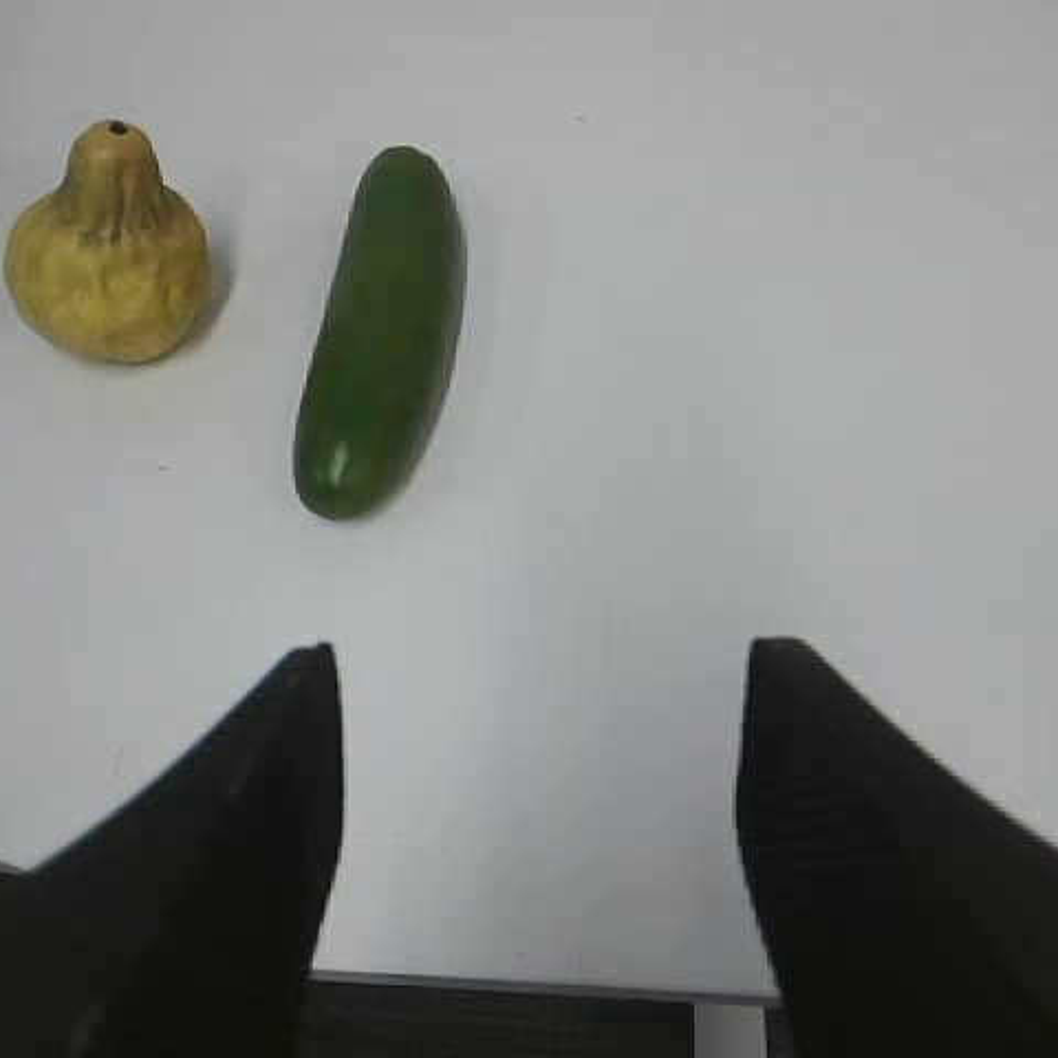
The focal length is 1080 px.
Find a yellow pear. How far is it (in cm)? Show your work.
Position in the image: (109, 270)
Opposite edges: (53, 340), (168, 187)
Size in pixels = √((168 - 53)² + (340 - 187)²) = 191 px
Real size ≈ 7.1 cm
Depth = focal length × real size / size in pixels = 1080 × 7.1 / 191 = 40.1 cm
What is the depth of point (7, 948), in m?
0.067
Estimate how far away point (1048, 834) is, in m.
0.336
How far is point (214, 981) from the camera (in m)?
0.076
